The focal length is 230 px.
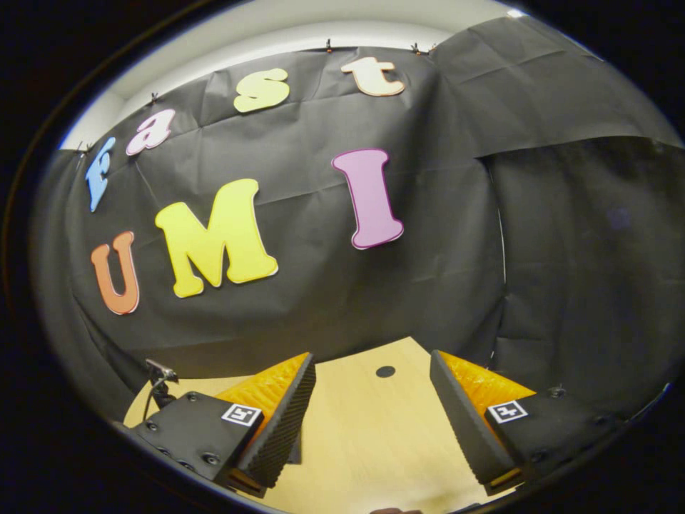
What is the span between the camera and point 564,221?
0.496 metres

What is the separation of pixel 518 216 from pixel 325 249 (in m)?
0.721

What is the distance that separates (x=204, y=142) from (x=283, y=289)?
0.634m

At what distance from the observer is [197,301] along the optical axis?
23.88 inches

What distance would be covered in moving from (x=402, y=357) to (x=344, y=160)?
0.718 m

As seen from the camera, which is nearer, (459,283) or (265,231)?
(265,231)

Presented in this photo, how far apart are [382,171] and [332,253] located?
33.2 centimetres

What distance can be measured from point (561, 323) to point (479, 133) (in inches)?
35.82

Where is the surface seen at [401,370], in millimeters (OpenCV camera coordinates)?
(160, 372, 567)

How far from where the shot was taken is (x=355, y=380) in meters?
0.572

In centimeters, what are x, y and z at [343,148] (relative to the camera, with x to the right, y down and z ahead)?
(-0.6, -39.6, 66.0)

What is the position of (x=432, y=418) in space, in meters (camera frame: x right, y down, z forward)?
(0.178, 0.394, 0.344)

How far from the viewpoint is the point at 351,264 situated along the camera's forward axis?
682mm

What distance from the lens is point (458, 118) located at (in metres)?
0.687

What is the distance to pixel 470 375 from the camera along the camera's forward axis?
0.093 metres

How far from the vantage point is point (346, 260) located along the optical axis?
2.219 feet

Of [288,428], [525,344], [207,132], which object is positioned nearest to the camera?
[288,428]

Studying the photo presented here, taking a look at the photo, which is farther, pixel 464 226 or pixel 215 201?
pixel 464 226

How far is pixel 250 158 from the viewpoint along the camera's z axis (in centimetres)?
61.8

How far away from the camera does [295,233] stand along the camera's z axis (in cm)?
64.4

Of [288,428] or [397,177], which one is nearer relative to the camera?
[288,428]

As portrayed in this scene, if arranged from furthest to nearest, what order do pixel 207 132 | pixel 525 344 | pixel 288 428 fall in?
pixel 525 344 → pixel 207 132 → pixel 288 428

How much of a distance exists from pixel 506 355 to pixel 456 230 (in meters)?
0.697
